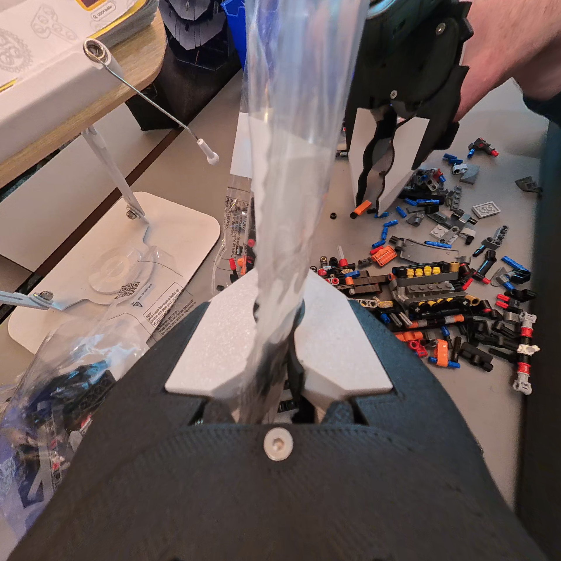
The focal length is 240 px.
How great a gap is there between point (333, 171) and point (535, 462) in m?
0.339

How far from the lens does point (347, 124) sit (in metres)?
0.242

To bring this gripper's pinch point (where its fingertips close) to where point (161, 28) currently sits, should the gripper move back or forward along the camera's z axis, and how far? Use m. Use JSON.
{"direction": "forward", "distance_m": 0.022}

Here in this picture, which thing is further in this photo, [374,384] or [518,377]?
[518,377]

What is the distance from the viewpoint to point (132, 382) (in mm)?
65

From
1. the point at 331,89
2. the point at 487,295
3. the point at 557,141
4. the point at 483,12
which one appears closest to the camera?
the point at 331,89

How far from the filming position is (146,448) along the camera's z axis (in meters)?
0.049

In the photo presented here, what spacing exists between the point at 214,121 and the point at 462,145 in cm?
37.8

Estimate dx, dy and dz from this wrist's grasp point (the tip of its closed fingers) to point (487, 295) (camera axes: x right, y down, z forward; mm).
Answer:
(205, 30, 81)

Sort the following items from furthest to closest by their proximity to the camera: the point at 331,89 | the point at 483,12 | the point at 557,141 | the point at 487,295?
the point at 557,141 > the point at 487,295 > the point at 483,12 > the point at 331,89

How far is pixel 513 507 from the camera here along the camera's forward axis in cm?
16.7

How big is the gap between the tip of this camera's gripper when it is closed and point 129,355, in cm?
19.3

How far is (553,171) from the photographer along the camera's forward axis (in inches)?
10.65

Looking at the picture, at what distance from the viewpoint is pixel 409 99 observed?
192 millimetres

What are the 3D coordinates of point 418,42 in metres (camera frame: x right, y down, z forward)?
(0.101, -0.174, 0.172)

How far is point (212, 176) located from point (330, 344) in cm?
33.7

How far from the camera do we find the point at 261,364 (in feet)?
0.250

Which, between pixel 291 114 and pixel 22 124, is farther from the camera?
pixel 22 124

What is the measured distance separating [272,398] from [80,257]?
325mm

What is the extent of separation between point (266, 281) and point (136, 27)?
0.702 ft

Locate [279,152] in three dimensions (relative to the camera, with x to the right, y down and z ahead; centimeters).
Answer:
(0.0, -3.2, 6.0)

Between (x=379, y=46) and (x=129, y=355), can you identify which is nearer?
(x=379, y=46)

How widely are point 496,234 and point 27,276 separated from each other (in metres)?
0.555

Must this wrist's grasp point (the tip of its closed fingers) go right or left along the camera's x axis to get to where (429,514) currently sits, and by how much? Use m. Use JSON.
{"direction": "right", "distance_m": 0.025}

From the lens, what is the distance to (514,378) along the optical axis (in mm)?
201

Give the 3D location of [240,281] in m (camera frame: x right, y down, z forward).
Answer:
(-0.018, 0.001, 0.106)

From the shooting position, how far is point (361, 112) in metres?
0.226
